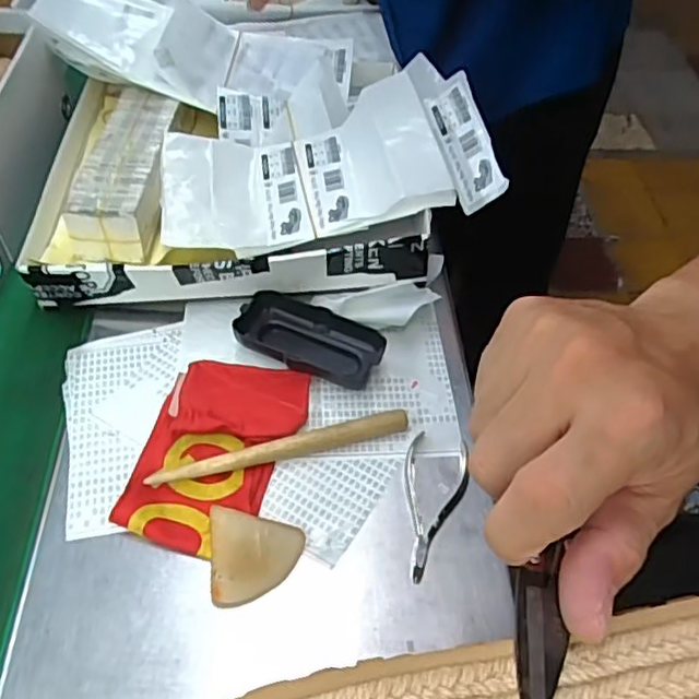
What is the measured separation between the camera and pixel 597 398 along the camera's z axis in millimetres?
192

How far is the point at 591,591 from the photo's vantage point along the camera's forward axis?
18.0 centimetres

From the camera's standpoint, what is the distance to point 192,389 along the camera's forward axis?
48.0cm

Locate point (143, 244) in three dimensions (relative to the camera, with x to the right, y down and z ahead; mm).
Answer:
(-167, -85, 540)

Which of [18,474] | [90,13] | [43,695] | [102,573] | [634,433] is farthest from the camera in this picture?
[90,13]

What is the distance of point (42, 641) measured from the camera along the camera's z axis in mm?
379

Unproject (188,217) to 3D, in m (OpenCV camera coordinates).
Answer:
(-0.131, -0.107, 0.541)

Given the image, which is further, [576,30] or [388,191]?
[576,30]

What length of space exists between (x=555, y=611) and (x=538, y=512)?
0.034 meters

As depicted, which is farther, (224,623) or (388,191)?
(388,191)

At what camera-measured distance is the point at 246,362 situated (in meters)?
0.511

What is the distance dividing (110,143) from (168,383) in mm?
232

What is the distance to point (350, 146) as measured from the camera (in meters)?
0.580

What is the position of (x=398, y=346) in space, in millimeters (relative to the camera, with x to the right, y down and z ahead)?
(38, -2, 526)

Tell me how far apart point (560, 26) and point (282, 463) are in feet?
1.514

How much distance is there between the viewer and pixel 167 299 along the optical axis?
527mm

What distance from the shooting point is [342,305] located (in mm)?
506

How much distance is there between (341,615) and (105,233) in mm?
336

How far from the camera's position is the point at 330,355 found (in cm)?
51.2

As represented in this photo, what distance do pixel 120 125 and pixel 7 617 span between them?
0.414 m

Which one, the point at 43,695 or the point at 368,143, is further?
the point at 368,143

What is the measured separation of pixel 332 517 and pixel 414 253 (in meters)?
0.206

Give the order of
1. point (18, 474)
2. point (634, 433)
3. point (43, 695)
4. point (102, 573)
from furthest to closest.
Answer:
1. point (18, 474)
2. point (102, 573)
3. point (43, 695)
4. point (634, 433)
